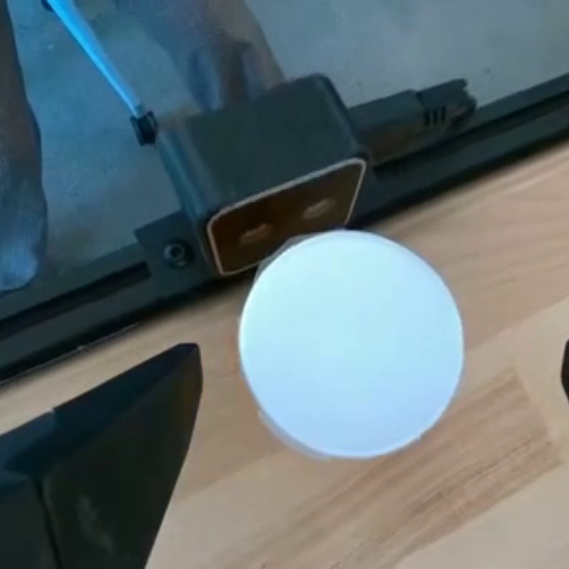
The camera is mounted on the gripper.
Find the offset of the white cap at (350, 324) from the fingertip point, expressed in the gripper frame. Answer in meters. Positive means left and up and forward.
0.009, 0.010, 0.000
